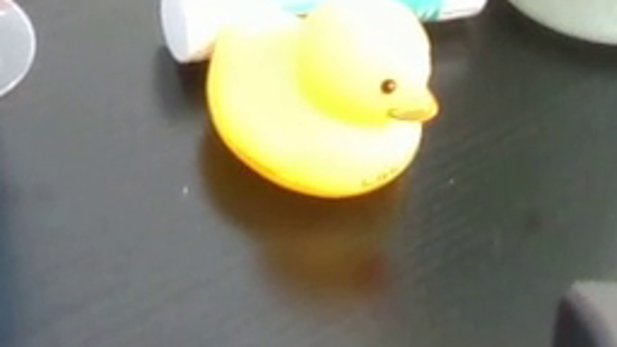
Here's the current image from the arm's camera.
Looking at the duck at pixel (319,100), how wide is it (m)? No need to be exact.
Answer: It's about 0.05 meters across.
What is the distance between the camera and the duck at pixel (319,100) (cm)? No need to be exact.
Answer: The camera is 31 centimeters from the duck at pixel (319,100).
